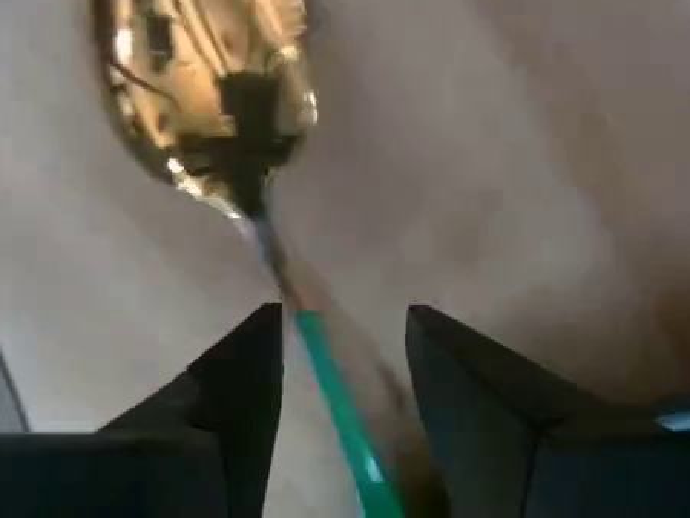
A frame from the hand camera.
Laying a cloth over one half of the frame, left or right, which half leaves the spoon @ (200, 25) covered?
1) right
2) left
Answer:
2)
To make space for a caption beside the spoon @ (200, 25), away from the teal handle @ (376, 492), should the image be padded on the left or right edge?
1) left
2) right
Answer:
1)
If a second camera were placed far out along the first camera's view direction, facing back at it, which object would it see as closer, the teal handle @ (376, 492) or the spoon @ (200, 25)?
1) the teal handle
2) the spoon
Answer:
1)
